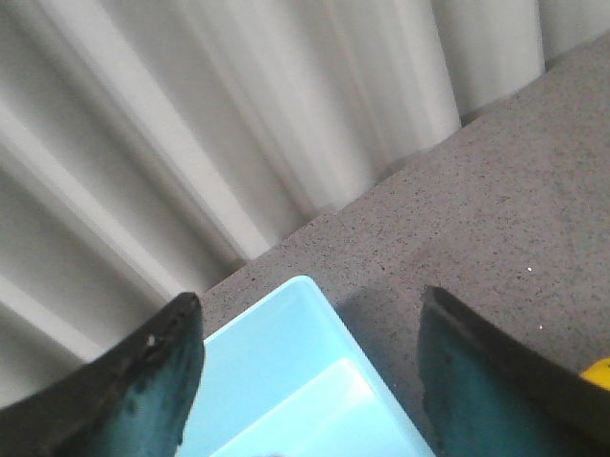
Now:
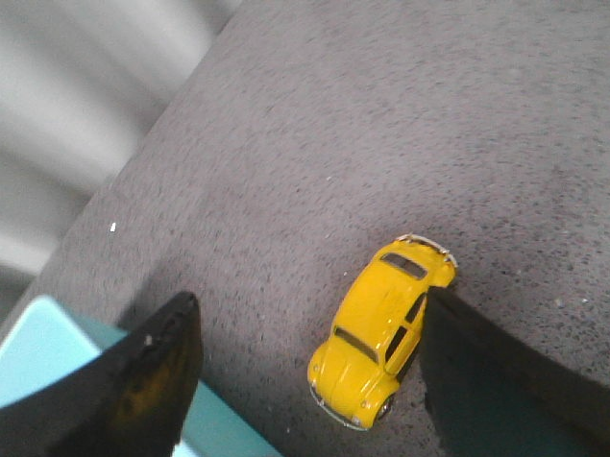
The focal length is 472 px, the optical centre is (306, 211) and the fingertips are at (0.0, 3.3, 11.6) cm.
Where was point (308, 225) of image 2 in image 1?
[523, 311]
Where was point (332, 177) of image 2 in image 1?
[559, 278]
